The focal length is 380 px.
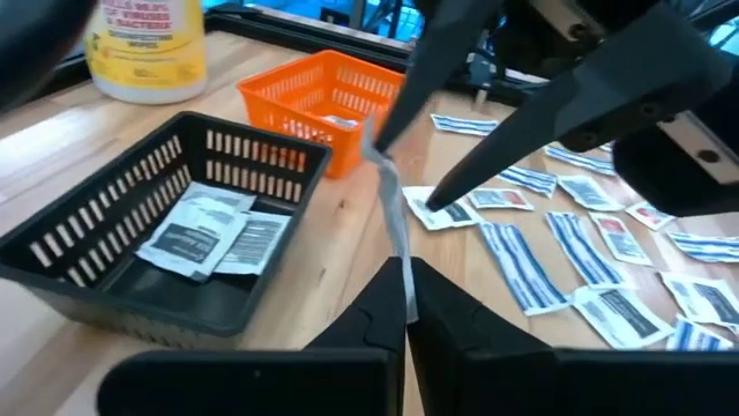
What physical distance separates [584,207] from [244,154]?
0.32 meters

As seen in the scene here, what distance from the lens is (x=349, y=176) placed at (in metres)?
0.34

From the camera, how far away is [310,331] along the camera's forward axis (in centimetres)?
21.2

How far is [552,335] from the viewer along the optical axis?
9.41 inches

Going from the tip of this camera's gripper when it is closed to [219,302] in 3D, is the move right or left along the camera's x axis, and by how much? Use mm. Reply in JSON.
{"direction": "left", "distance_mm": 97}

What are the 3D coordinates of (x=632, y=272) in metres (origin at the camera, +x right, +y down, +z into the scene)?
(0.213, 0.050, 0.303)

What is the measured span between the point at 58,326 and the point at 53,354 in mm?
16

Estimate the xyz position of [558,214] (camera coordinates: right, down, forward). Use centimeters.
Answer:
(17.3, 0.3, 34.5)

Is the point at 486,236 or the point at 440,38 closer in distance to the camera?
the point at 440,38

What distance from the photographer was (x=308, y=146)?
0.849 feet

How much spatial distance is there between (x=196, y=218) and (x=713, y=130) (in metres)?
0.26

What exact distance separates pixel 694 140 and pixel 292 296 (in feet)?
0.66

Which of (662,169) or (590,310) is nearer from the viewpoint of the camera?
(662,169)

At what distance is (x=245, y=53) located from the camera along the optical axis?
52.2cm

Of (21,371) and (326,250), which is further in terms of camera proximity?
(326,250)

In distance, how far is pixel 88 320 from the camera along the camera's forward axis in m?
0.18

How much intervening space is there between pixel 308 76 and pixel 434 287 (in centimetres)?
35.9

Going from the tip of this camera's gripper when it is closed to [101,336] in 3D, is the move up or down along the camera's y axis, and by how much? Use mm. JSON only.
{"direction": "down", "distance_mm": 44}

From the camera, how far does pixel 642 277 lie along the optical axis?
11.82 inches

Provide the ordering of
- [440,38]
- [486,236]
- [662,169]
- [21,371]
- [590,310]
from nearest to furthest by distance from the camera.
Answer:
[440,38]
[662,169]
[21,371]
[590,310]
[486,236]

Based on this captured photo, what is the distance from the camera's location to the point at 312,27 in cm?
61.2

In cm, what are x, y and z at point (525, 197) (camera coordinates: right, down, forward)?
(14.9, -1.4, 36.1)

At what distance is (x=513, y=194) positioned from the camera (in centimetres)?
35.9

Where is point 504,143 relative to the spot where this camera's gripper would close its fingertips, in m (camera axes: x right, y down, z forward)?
(0.031, -0.040, 0.006)

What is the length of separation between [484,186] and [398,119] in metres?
0.26

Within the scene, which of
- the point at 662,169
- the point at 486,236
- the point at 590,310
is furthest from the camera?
the point at 486,236

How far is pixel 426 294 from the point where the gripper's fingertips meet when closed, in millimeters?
29
